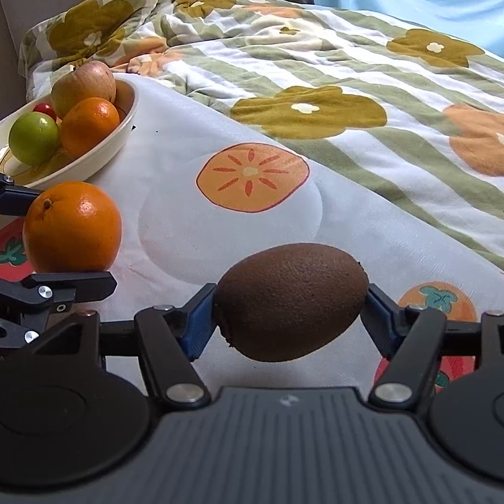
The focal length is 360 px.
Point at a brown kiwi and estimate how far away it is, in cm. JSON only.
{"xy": [292, 300], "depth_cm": 11.8}
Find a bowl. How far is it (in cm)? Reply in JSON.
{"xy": [112, 147], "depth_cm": 27.3}
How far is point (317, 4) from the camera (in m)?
1.53
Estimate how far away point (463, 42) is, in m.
0.91
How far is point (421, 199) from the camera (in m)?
0.51
